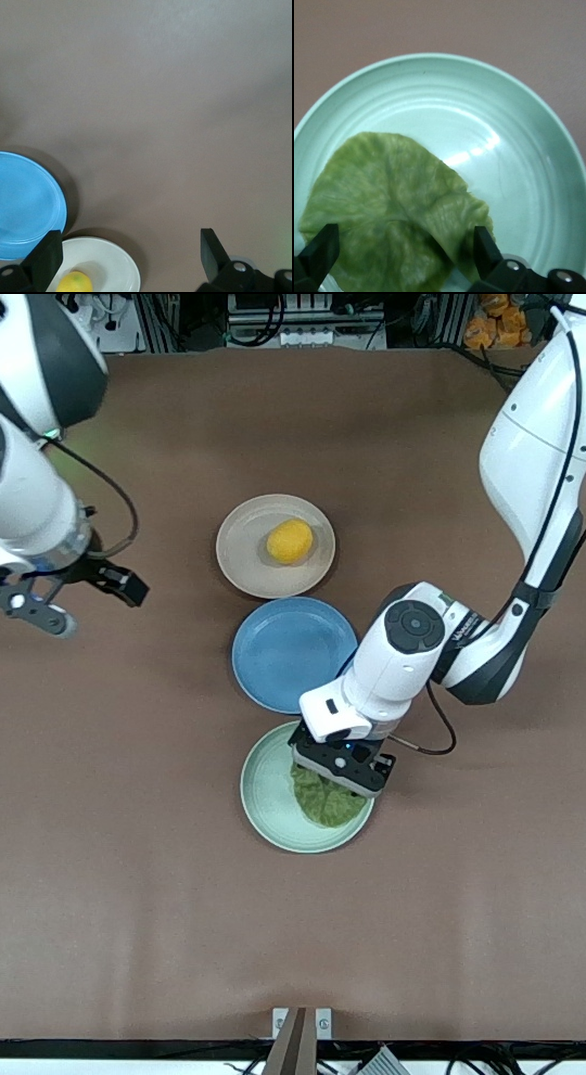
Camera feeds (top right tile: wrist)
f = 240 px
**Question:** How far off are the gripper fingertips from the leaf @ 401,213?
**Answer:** about 25 mm

